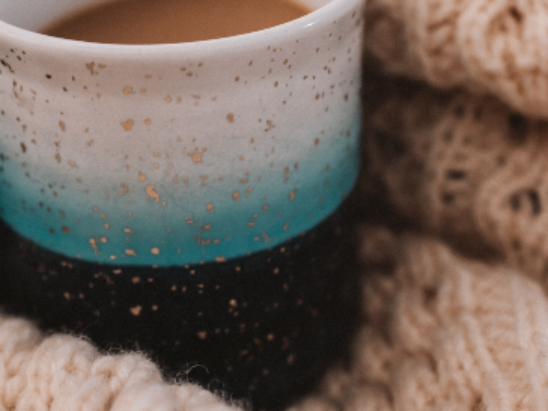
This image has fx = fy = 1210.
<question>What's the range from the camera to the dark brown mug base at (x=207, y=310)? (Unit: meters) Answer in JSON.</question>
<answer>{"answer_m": 0.262}</answer>
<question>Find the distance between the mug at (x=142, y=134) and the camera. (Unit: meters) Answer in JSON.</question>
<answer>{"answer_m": 0.245}</answer>
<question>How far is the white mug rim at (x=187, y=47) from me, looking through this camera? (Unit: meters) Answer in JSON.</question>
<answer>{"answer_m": 0.236}</answer>
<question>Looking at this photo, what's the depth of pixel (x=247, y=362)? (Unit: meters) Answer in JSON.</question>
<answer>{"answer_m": 0.272}</answer>
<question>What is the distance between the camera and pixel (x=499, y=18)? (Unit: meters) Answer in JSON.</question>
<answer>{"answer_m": 0.292}</answer>
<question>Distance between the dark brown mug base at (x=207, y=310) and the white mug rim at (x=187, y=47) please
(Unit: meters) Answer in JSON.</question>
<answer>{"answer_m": 0.063}</answer>
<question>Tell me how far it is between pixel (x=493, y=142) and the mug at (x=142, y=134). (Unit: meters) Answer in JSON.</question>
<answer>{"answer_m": 0.117}</answer>
